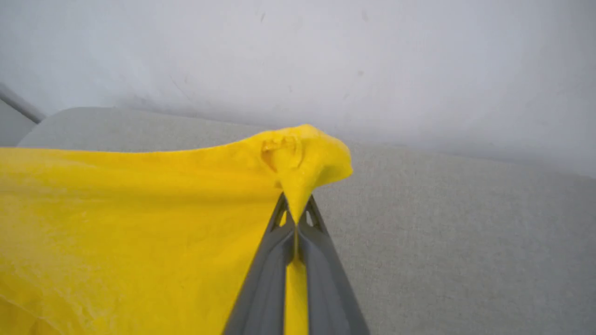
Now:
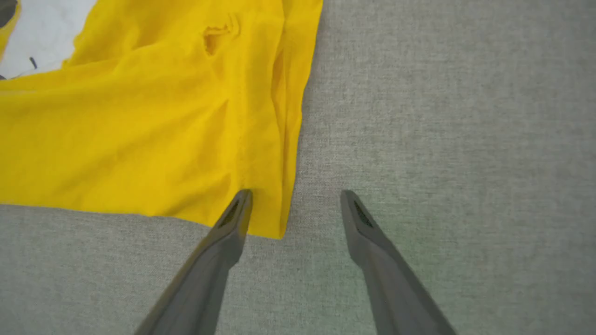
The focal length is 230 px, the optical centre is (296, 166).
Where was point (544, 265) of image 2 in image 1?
out of view
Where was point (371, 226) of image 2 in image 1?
on the gripper
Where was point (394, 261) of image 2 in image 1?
on the gripper
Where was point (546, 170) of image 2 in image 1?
out of view
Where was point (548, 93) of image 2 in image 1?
out of view
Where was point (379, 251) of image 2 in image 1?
on the gripper
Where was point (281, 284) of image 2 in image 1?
out of view
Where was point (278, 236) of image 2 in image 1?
out of view
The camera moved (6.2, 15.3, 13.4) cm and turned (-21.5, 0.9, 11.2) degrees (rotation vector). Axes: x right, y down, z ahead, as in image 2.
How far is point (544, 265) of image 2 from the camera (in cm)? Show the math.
Match in image 1: out of view, so can't triangulate
Estimated depth ≈ 9.9 cm
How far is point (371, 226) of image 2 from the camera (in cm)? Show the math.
Match in image 1: it moves with the camera, so can't triangulate
Estimated depth ≈ 8.4 cm
